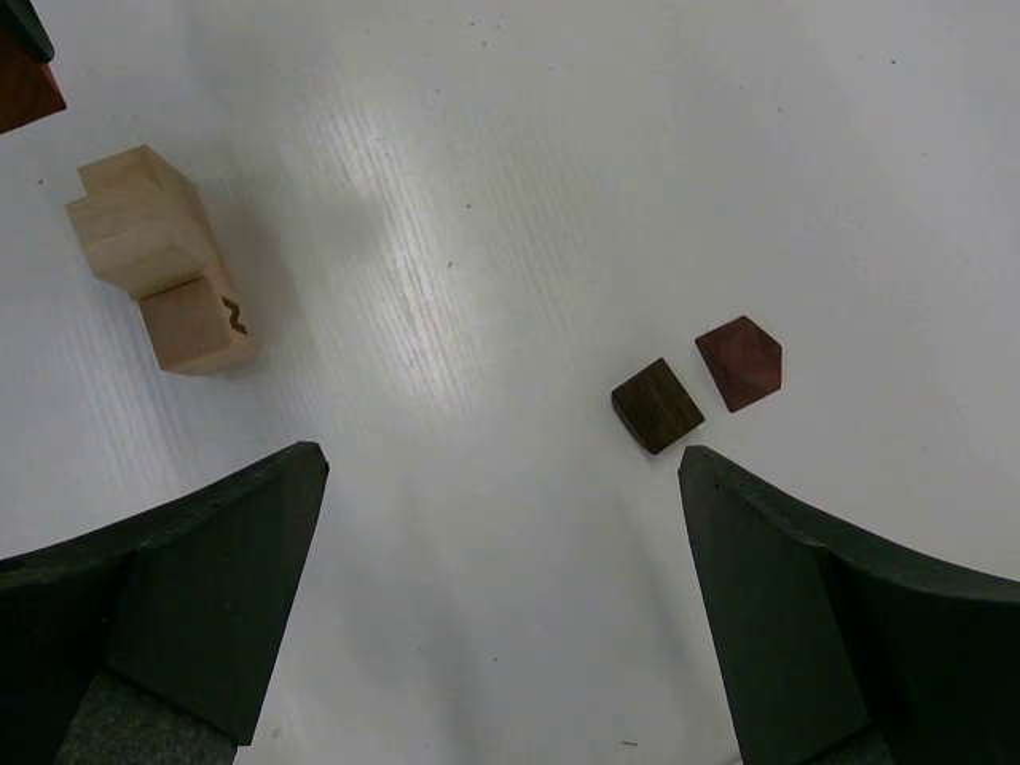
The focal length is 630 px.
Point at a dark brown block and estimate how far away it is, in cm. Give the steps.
Position in the image: (654, 405)
Edge pixels: (634, 378), (677, 439)
Size in pixels = sqrt((677 - 634)^2 + (439 - 378)^2) = 75 px
True size: about 3.4 cm
Depth = focal length * true size / size in pixels = 630 * 3.4 / 75 = 28.6 cm
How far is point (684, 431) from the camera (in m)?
0.286
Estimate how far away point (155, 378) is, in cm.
28.7
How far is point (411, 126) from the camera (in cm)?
30.7
